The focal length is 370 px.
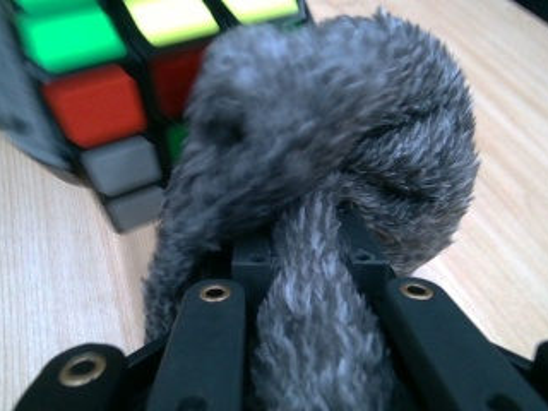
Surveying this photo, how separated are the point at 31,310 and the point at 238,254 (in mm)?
144

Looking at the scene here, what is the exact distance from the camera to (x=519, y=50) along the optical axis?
391 mm

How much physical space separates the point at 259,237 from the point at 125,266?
0.428 ft

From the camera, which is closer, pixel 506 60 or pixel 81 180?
pixel 81 180

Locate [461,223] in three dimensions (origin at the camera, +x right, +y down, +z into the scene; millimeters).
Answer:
(119, 11, 239)

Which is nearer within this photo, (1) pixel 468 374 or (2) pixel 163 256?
(1) pixel 468 374

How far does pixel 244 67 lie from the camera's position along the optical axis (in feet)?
0.21

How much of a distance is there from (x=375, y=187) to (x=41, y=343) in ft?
0.52

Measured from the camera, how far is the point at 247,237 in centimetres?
8.1

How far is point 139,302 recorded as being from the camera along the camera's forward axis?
0.584 ft

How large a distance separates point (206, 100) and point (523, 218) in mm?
257

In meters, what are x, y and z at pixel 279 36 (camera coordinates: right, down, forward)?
(0.001, -0.030, 0.066)

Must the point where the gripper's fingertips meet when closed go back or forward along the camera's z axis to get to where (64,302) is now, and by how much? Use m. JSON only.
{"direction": "forward", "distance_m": 0.059}

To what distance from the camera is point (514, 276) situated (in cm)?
22.2

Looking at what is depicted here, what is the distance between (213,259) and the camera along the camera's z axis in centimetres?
8.4

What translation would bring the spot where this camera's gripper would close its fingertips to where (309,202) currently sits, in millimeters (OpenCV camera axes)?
(2, -7, -32)

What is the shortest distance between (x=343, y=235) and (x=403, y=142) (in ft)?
0.08

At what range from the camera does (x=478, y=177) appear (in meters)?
0.27

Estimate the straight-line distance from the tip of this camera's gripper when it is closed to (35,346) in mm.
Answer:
132

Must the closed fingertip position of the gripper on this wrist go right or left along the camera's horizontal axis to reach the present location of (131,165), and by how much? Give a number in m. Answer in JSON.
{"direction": "left", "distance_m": 0.038}

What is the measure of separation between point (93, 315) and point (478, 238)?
0.22 m

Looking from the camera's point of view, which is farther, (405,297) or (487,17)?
(487,17)

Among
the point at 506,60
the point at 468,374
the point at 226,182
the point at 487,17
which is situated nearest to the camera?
the point at 468,374

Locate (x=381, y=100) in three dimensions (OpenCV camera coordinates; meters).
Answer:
(0.020, -0.020, 0.071)

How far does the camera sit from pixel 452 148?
0.09m

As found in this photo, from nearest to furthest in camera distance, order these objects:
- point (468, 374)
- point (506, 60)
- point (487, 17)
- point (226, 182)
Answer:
1. point (468, 374)
2. point (226, 182)
3. point (506, 60)
4. point (487, 17)

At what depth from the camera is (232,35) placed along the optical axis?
0.216ft
